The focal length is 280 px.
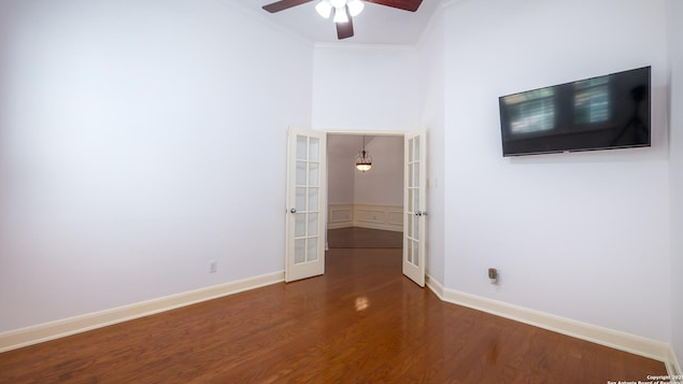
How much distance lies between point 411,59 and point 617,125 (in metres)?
2.62

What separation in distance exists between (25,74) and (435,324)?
384 centimetres

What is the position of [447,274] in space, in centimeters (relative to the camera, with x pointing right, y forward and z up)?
(117, 312, -91)

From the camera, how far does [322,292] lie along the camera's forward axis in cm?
336

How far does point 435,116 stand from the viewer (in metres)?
3.50

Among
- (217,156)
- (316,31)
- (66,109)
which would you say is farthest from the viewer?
(316,31)

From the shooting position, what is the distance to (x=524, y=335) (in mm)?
2370

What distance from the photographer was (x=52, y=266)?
7.31 feet

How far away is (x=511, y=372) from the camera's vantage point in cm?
188

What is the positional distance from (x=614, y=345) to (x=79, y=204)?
14.4ft

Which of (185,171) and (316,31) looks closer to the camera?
(185,171)

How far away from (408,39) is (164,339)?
4.33m

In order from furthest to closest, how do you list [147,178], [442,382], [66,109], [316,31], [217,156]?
[316,31]
[217,156]
[147,178]
[66,109]
[442,382]

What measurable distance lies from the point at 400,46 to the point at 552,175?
2.67 meters

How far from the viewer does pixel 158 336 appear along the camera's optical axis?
2294mm

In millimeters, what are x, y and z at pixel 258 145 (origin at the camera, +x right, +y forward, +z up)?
(-1030, 3522, 575)

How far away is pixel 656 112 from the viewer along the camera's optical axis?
79.1 inches

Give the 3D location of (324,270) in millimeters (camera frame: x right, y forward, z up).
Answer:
(-253, 4162, -1153)

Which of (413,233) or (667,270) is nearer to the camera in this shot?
(667,270)

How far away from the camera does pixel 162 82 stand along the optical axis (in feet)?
9.09

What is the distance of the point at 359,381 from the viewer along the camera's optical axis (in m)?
1.76

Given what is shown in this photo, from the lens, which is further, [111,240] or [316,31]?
[316,31]

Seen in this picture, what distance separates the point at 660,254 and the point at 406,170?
251cm
